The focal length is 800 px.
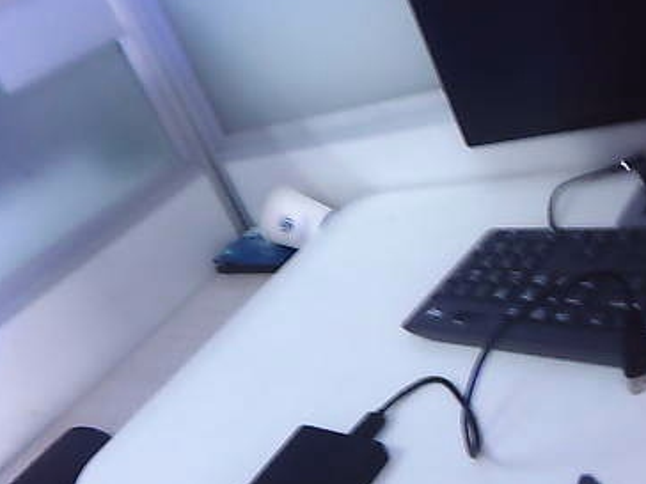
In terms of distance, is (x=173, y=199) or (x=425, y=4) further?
(x=173, y=199)

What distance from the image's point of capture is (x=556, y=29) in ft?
1.994

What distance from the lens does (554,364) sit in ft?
1.779

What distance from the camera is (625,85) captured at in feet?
1.975

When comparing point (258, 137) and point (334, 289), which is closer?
point (334, 289)

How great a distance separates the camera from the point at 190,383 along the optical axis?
0.737 metres

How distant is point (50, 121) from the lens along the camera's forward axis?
3.098ft

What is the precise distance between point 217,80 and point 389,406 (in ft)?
1.903

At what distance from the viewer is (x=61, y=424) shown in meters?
0.899

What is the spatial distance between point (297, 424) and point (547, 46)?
348mm

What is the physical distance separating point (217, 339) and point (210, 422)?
0.454 feet

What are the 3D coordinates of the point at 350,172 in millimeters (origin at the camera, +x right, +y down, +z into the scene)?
(33, -83, 961)

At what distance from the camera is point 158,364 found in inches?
36.61

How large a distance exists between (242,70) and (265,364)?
42.3 centimetres

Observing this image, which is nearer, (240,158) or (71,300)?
(71,300)

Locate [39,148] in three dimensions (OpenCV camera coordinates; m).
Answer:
(-0.327, -0.109, 0.936)

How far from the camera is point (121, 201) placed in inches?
39.56

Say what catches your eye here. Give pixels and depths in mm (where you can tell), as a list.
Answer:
- data cable (464, 398)
- raised white platform (346, 291): 762 mm
